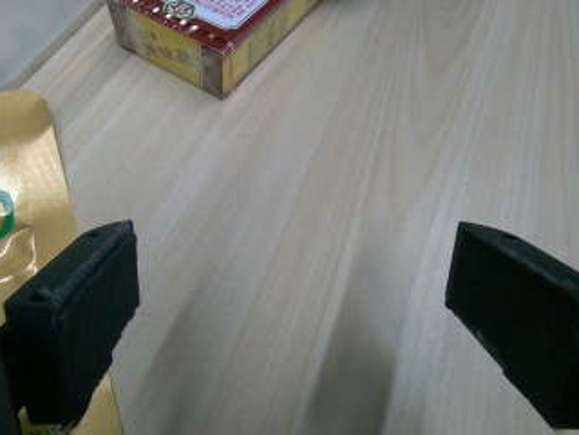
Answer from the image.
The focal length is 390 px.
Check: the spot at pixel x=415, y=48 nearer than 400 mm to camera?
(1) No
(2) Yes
2
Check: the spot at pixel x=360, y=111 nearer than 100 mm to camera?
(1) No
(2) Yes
1
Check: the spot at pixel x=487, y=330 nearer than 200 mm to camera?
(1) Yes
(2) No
1
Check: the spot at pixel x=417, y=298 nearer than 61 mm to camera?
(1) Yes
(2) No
2
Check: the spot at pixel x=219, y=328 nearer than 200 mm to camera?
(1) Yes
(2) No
1
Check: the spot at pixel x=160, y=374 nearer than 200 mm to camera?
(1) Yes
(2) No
1
